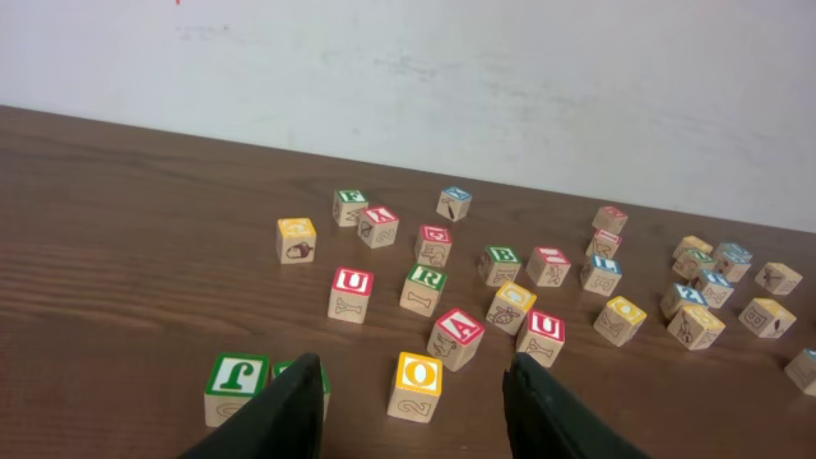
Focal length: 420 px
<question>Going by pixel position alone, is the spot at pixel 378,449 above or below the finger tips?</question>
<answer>below</answer>
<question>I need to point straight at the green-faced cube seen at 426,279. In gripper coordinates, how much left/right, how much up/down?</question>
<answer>right: 0.5 in, then down: 4.8 in</answer>
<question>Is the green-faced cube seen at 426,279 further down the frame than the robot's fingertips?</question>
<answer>nope</answer>
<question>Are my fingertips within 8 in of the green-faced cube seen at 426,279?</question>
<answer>nope</answer>
